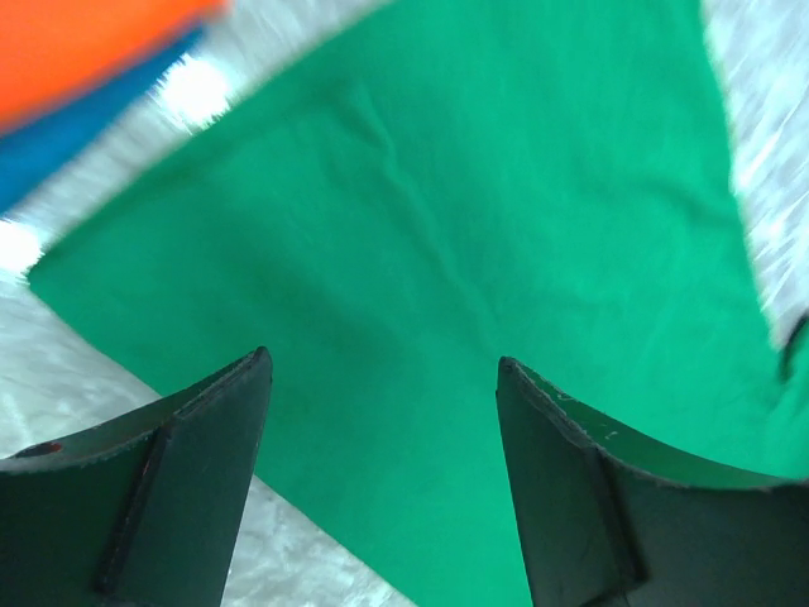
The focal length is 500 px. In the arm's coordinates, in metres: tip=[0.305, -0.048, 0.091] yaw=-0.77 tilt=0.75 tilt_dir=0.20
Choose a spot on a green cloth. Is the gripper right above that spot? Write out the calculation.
Green cloth: pixel (478, 180)
Spot straight below the gripper: (305, 301)
Gap right in the picture ≈ 0.086 m
Gap up in the picture ≈ 0.052 m
Picture right, in the arm's axes = (cos(yaw), sin(yaw)) = (cos(-0.77), sin(-0.77)) = (0.718, -0.696)
Picture up, in the arm's axes = (-sin(yaw), cos(yaw)) = (0.696, 0.718)
Move = gap right × picture right + gap up × picture up = 0.086 × (0.718, -0.696) + 0.052 × (0.696, 0.718) = (0.098, -0.023) m
Target = tip + move = (0.305, -0.048) + (0.098, -0.023) = (0.403, -0.071) m
Distance to move = √(0.098² + (-0.023)²) = 0.101 m
Lined up (within 0.02 m)? 0.101 ≥ 0.02, so no
